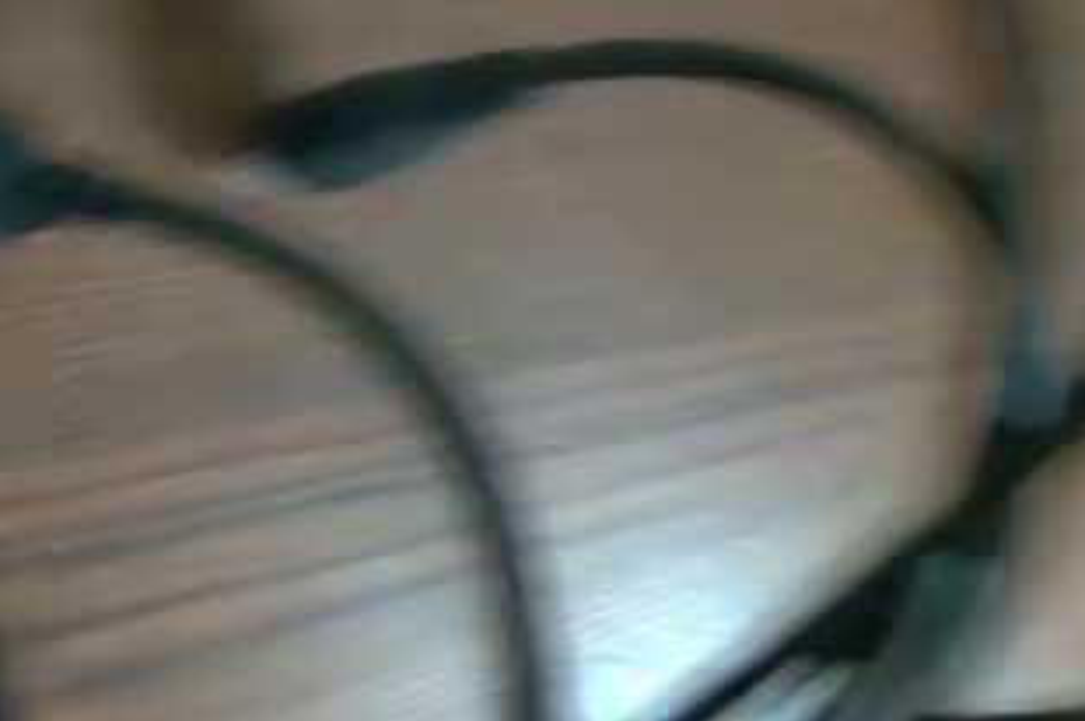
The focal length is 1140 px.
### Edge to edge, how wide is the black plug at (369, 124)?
0.7 in

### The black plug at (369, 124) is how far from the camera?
8.0 in

